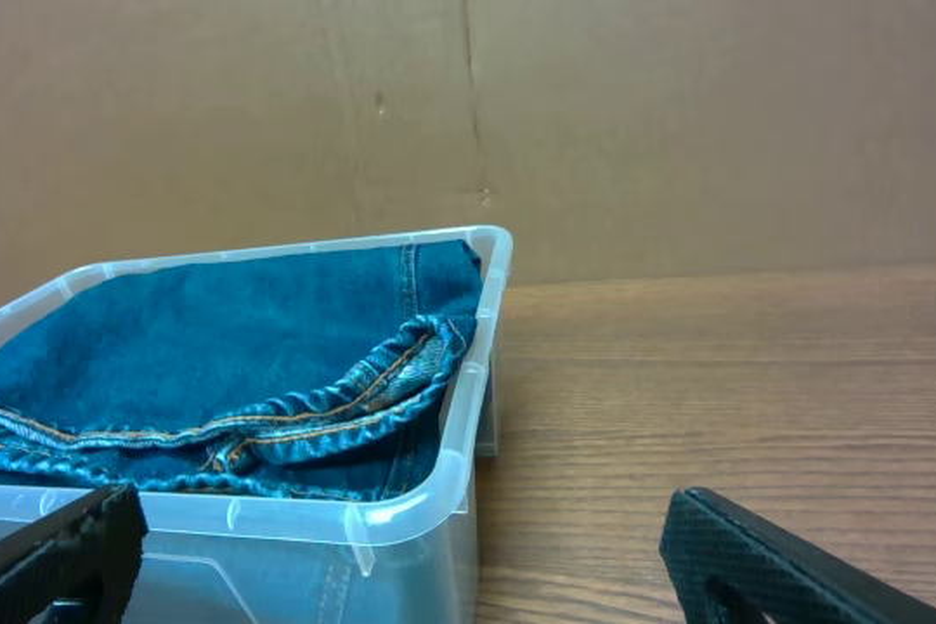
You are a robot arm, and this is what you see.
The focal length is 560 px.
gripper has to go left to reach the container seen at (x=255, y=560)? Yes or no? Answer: Yes
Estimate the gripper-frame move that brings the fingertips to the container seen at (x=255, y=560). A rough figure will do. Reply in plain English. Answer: It's 5 cm to the left, 9 cm down and 7 cm forward.
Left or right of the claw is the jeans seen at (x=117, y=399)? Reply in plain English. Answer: left
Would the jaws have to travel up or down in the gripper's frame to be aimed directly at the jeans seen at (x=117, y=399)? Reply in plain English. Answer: In the gripper frame, pointing straight at the jeans seen at (x=117, y=399) requires the gripper to move down.
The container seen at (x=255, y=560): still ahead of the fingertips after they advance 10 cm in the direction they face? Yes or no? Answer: No
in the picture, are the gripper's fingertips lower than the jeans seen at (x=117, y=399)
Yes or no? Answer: Yes.
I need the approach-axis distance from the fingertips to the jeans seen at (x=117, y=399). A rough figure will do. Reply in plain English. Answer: 19 cm.
